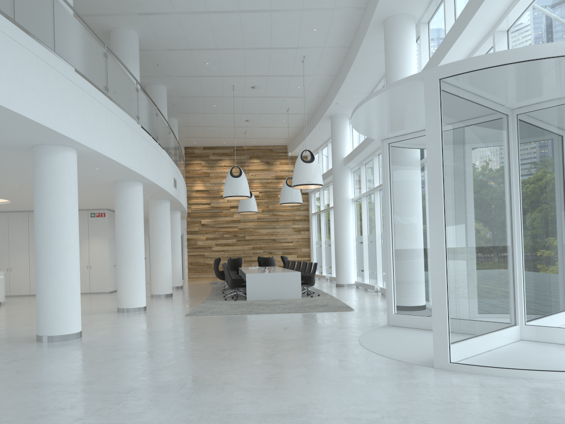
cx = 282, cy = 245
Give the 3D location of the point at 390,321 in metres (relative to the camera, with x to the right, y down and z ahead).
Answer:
(1.81, 1.25, 8.15)

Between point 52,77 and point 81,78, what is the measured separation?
0.94 m

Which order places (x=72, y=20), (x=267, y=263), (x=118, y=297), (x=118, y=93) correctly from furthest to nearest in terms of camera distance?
1. (x=267, y=263)
2. (x=118, y=297)
3. (x=118, y=93)
4. (x=72, y=20)

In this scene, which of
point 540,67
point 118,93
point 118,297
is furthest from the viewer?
point 118,297

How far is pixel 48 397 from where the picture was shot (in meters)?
4.58

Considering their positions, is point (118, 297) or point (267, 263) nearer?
point (118, 297)

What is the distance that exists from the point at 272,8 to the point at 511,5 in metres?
6.08

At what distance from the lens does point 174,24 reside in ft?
37.6

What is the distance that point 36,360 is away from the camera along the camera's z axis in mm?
6294

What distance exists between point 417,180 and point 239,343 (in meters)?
3.75

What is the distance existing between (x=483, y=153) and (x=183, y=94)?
13.4 meters

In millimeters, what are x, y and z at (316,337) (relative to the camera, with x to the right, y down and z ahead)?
(515, 1368, 7304)

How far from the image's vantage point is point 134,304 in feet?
37.6

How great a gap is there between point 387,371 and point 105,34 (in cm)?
1075

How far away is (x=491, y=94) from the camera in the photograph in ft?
15.9

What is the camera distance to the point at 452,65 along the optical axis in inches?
198

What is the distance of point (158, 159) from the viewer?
12588 mm

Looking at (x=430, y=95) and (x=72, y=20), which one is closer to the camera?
(x=430, y=95)

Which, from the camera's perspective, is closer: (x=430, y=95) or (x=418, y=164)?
(x=430, y=95)

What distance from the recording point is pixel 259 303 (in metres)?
12.4

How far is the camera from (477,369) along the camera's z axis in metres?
4.91

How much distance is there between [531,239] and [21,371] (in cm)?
569

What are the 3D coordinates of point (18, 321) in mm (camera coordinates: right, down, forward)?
(-5602, 1605, 10382)
